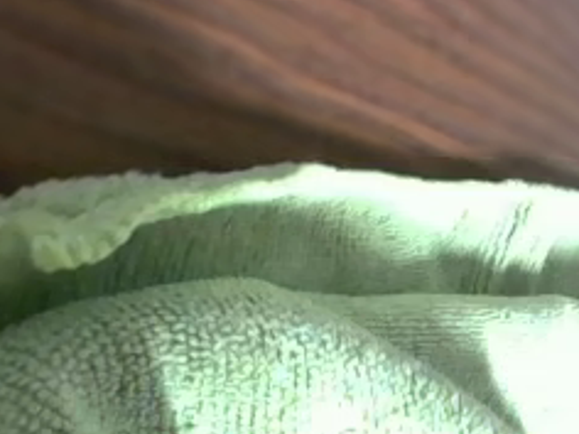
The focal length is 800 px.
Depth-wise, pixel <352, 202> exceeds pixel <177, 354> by 4.3 cm.
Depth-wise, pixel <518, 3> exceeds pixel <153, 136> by 7.8 cm.
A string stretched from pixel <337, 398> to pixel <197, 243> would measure 3.6 cm.
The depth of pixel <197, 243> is 11.8 cm.
